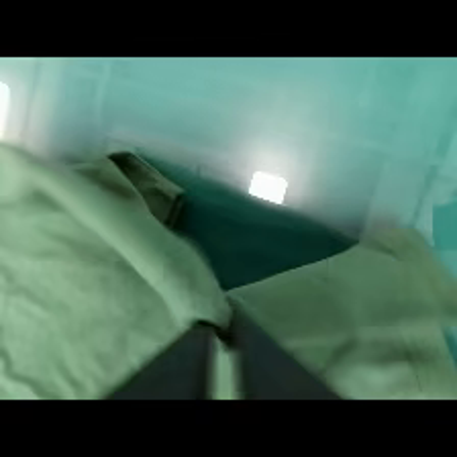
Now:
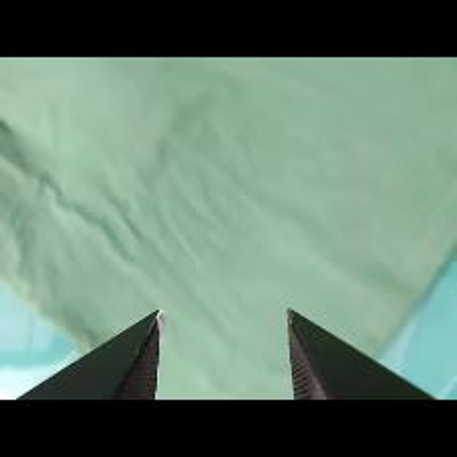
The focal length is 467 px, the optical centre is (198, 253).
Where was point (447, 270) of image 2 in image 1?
out of view
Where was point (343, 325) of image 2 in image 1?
out of view
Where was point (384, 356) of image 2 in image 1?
out of view
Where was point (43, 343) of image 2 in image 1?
out of view
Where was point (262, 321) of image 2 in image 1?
out of view
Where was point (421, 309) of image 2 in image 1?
out of view
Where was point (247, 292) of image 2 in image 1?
out of view
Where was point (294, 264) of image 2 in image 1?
out of view
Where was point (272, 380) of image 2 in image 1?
out of view
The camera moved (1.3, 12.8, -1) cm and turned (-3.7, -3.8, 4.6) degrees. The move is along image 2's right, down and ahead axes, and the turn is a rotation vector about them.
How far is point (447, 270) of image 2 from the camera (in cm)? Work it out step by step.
Match in image 1: out of view, so can't triangulate
Estimated depth ~ 31.8 cm
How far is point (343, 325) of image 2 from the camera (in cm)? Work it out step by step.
Match in image 1: out of view, so can't triangulate
Estimated depth ~ 35.8 cm
